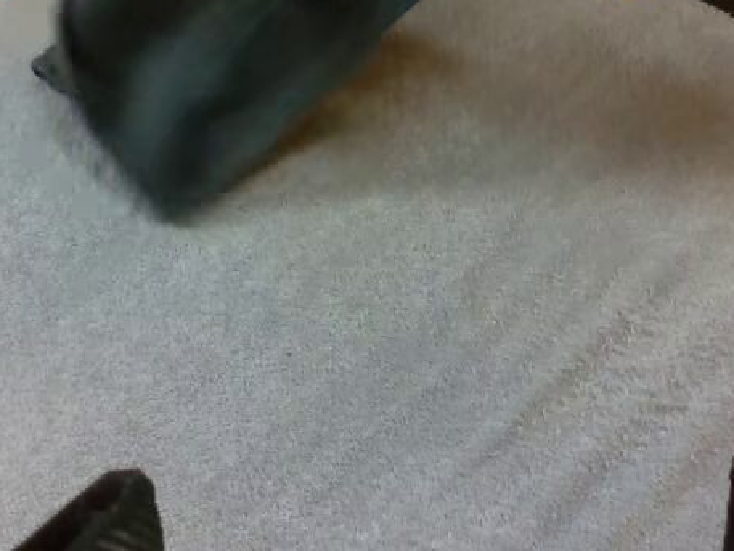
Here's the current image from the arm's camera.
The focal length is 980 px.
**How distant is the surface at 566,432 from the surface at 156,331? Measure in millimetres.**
Looks like 198 millimetres.

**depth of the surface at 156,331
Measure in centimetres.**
Estimated at 46.9 centimetres.

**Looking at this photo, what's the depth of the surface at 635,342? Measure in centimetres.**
It's roughly 47.6 centimetres from the lens.

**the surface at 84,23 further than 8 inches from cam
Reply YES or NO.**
YES

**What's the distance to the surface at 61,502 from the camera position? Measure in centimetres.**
It's 41.6 centimetres away.

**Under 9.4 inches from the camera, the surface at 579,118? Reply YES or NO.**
NO

